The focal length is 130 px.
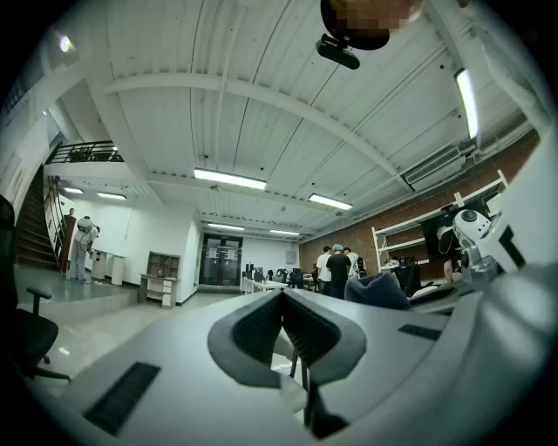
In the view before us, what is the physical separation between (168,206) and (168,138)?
7.827ft

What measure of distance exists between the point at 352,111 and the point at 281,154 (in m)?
1.242

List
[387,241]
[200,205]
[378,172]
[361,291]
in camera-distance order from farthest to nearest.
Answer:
1. [200,205]
2. [387,241]
3. [378,172]
4. [361,291]

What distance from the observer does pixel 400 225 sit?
2189 mm

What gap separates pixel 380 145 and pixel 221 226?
4530 mm

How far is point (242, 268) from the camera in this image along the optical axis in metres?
4.907

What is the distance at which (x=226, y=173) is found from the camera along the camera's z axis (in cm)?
190.7

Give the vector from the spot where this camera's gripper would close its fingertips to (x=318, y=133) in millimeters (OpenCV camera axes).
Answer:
(568, -1367, 1537)

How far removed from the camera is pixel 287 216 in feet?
14.786

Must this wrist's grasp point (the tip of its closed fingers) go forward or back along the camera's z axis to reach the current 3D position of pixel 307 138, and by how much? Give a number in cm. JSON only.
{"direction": "forward", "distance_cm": 163.8}

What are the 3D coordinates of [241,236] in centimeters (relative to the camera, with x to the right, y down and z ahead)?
(-160.3, 55.4, 553.9)

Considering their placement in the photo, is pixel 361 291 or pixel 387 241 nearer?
pixel 361 291

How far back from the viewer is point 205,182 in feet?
8.390

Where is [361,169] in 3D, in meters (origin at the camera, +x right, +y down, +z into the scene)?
(1.631, -1.080, 2.243)

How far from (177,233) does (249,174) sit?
2599mm

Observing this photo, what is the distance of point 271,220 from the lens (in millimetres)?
4889

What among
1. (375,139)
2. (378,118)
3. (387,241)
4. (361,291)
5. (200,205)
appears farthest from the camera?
(200,205)

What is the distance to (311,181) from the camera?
271.0 centimetres

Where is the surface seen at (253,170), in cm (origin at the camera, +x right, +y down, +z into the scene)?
(-49.1, -102.4, 237.7)

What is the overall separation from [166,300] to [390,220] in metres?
5.892

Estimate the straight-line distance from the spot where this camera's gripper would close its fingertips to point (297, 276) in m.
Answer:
4.101

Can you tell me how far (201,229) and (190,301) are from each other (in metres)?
2.797

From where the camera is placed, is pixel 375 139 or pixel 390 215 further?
pixel 390 215

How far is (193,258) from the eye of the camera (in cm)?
393.1

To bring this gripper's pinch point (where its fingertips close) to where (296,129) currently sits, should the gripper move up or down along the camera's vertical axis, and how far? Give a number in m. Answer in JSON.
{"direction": "up", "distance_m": 1.386}

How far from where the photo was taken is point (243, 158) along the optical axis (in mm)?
2085

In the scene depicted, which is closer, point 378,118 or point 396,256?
point 378,118
